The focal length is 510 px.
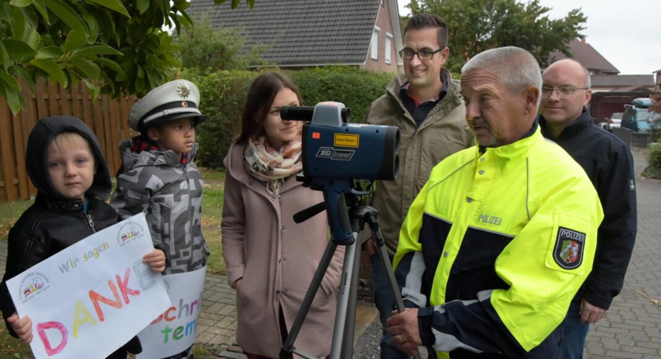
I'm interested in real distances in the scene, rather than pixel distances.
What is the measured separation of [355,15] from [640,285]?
59.8ft

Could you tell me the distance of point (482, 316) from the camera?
1535 millimetres

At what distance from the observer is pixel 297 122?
2.44 metres

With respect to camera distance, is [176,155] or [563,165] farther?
[176,155]

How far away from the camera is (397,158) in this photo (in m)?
1.66

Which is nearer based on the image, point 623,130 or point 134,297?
point 134,297

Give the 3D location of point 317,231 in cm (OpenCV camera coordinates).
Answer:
(-6, 24, 239)

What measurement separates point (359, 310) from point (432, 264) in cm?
273

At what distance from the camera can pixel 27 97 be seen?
8016 millimetres

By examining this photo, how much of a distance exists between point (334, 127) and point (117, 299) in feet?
4.09

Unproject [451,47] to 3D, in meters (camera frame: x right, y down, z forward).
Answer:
(7.31, -7.94, 30.84)

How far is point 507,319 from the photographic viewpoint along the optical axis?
4.85ft

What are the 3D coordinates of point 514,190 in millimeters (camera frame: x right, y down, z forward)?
(575, 36, 1595)

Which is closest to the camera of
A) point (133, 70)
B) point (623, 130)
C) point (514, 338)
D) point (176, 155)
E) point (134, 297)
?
point (514, 338)

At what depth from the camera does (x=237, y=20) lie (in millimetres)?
23141

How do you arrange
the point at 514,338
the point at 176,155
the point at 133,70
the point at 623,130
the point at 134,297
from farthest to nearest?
the point at 623,130
the point at 133,70
the point at 176,155
the point at 134,297
the point at 514,338

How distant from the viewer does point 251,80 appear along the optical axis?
1094cm

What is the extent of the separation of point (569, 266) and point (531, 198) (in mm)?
222

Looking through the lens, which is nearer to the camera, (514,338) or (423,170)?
(514,338)

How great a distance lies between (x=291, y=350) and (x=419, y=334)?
46 centimetres

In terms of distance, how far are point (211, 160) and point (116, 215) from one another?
33.8 ft

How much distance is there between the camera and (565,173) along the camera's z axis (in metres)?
1.56

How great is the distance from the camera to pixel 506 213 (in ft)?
5.19
